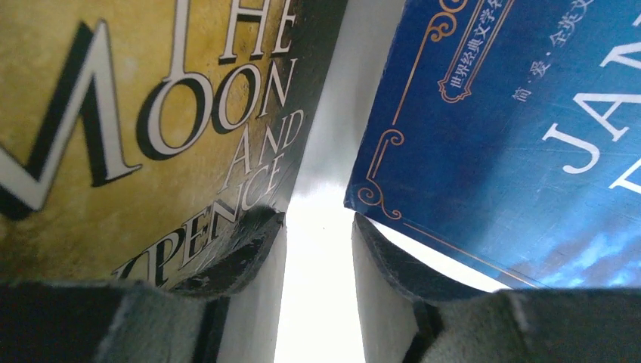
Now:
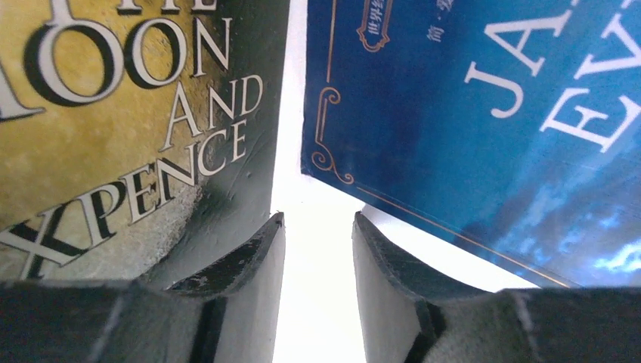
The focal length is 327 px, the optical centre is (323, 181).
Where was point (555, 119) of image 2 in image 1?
[626, 179]
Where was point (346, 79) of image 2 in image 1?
[414, 124]
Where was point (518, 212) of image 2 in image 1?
[570, 255]
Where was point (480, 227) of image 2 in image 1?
[527, 266]
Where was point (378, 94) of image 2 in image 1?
[447, 141]
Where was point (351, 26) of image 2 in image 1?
[433, 77]
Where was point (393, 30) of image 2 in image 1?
[477, 86]
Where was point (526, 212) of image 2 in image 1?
[578, 256]
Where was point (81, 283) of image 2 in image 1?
on the gripper
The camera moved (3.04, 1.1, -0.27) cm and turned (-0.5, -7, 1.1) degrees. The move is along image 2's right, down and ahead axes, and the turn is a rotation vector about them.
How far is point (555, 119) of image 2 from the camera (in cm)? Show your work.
Match in image 1: (626, 179)
Lens distortion: small
With the camera's turn undone = (626, 179) rotated by (0.5, 7, -1.1) degrees = (710, 169)
Disparity in x = 710 - 555 = 155 px
Pixels from centre = 710 - 323 = 387 px
Depth = (focal length * move right - pixels from centre * move ahead) / disparity = (327 * 3.04 - 387 * (-0.27)) / 155 = (994.08 - (-104.49)) / 155 = 1098.57 / 155 = 7.1 cm
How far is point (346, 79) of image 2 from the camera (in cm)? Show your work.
Match in image 1: (414, 124)
Lens distortion: small
With the camera's turn undone = (414, 124) rotated by (0.5, 7, -1.1) degrees = (458, 116)
Disparity in x = 458 - 346 = 112 px
Pixels from centre = 458 - 323 = 135 px
Depth = (focal length * move right - pixels from centre * move ahead) / disparity = (327 * 3.04 - 135 * (-0.27)) / 112 = (994.08 - (-36.45)) / 112 = 1030.53 / 112 = 9.2 cm
